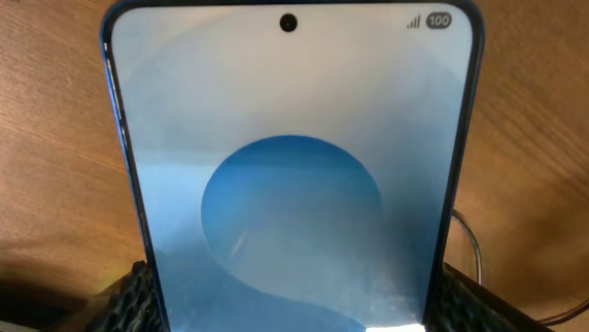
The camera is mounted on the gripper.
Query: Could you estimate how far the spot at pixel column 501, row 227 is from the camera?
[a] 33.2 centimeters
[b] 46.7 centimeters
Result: [a] 33.2 centimeters
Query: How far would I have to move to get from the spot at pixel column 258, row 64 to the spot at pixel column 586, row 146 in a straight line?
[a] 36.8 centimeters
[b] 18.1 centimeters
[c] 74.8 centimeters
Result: [a] 36.8 centimeters
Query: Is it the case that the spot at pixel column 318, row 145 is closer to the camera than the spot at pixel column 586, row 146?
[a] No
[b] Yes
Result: [b] Yes
